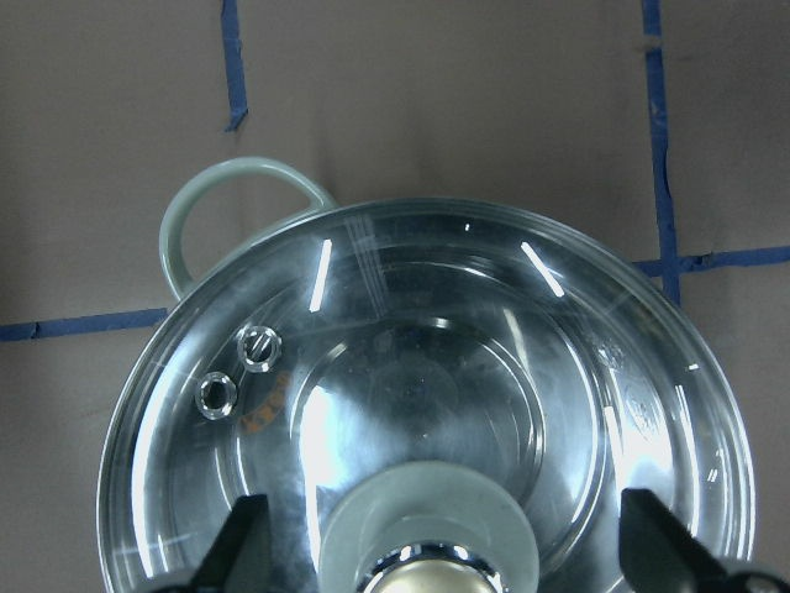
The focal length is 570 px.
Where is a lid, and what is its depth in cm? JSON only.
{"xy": [385, 334], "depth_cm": 29.2}
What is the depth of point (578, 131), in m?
0.33
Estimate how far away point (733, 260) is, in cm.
33.6
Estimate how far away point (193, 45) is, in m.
0.33
